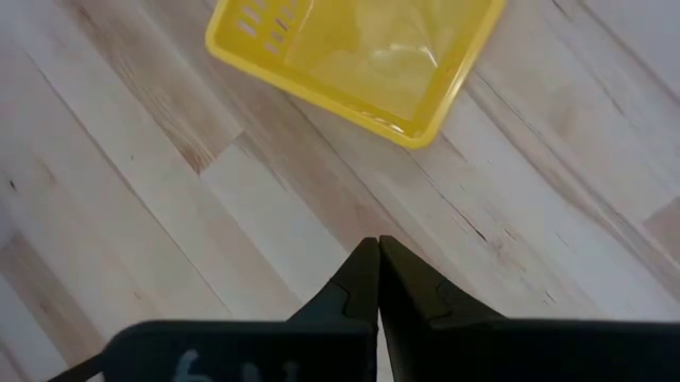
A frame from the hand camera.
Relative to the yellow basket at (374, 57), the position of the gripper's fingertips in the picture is lower.
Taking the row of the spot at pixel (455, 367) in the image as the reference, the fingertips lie above it.
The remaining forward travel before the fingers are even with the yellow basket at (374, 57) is 4.6 inches.
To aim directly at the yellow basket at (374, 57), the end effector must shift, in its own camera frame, up.
